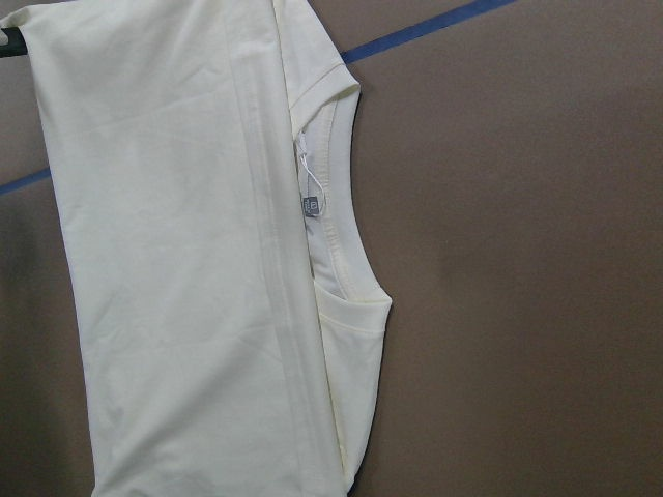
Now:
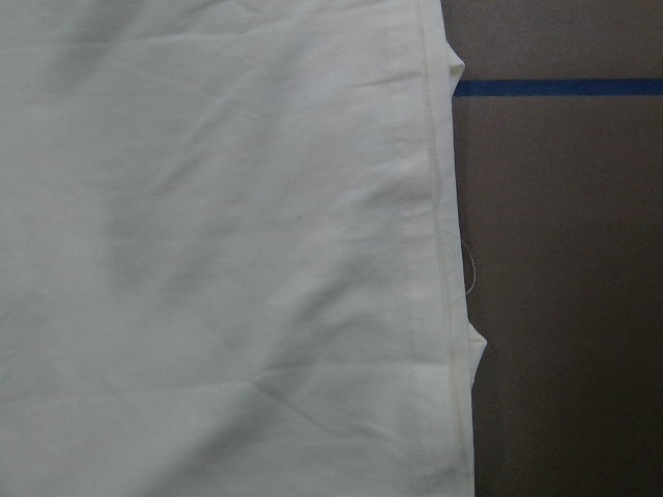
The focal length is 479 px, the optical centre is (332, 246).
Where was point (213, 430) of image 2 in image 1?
[222, 369]
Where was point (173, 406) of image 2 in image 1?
[198, 354]
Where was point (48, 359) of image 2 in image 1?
[131, 329]
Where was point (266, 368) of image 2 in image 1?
[249, 325]
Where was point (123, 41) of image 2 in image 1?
[147, 115]
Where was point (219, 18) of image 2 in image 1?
[198, 84]
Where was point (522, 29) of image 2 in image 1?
out of view
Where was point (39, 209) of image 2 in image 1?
[117, 235]
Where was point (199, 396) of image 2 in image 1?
[212, 347]
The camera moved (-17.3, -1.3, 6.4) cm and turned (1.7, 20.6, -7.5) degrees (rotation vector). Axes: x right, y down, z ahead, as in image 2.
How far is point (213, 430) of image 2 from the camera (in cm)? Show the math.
In image 1: (222, 369)
Lens distortion: small
Corrected for the turn = (222, 369) rotated by (-1.7, -20.6, 7.5) degrees = (-8, 377)
Disparity in x = -8 - 213 = -221 px
Pixels from centre = -8 - 332 = -340 px
Depth = (focal length * move right - pixels from centre * move ahead) / disparity = (479 * (-17.3) - (-340) * 6.4) / (-221) = (-8286.7 - (-2176)) / (-221) = -6110.7 / (-221) = 27.7 cm
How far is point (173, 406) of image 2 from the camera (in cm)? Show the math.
In image 1: (198, 354)
Lens distortion: small
Corrected for the turn = (198, 354) rotated by (-1.7, -20.6, 7.5) degrees = (-39, 357)
Disparity in x = -39 - 173 = -212 px
Pixels from centre = -39 - 332 = -371 px
Depth = (focal length * move right - pixels from centre * move ahead) / disparity = (479 * (-17.3) - (-371) * 6.4) / (-212) = (-8286.7 - (-2374.4)) / (-212) = -5912.3 / (-212) = 27.9 cm
